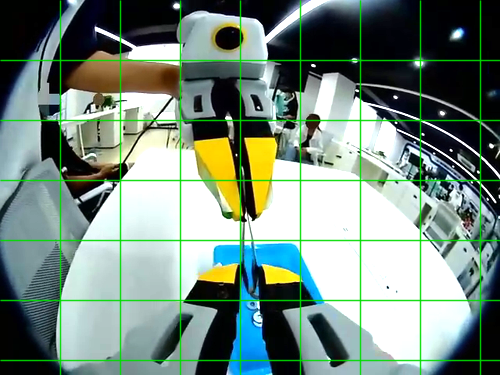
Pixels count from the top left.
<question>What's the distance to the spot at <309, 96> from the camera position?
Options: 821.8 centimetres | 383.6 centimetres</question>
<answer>383.6 centimetres</answer>
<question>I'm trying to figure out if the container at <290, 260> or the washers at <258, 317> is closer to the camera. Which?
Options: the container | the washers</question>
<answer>the washers</answer>
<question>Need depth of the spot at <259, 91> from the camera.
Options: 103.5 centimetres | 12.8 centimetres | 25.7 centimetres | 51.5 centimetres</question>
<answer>12.8 centimetres</answer>
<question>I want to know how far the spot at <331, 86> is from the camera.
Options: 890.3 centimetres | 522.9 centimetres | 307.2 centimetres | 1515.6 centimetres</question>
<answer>307.2 centimetres</answer>
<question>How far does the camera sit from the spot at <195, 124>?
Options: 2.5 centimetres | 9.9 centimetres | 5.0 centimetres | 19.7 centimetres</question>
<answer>9.9 centimetres</answer>
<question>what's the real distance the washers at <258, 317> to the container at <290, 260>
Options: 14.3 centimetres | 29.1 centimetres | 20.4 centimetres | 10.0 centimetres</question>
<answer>10.0 centimetres</answer>
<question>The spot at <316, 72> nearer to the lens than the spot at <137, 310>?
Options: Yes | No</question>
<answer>No</answer>
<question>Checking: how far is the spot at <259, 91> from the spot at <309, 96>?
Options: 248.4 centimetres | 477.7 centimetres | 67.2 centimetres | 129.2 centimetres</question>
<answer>477.7 centimetres</answer>
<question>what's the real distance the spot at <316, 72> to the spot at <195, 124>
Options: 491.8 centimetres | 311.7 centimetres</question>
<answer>491.8 centimetres</answer>
